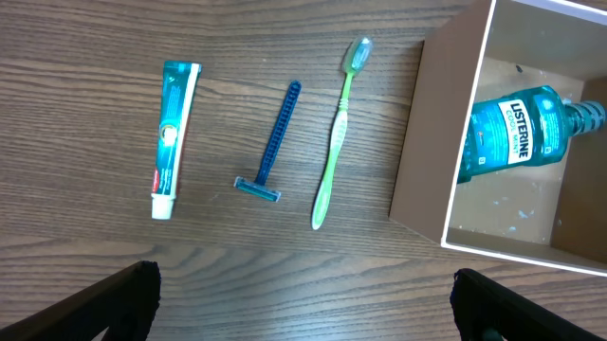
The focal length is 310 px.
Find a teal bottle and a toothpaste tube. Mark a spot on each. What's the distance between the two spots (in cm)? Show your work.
Teal bottle: pixel (524, 126), depth ≈ 27.7 cm
Toothpaste tube: pixel (180, 79), depth ≈ 27.9 cm
Difference in the image plane ≈ 31.5 cm
Depth difference = 27.9 - 27.7 = 0.2 cm
Total distance = √(difference in the image plane² + depth difference²) = √(31.5² + 0.2²) = 31.5 cm
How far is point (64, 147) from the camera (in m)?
0.280
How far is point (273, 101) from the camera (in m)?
0.296
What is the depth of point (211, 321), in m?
0.299
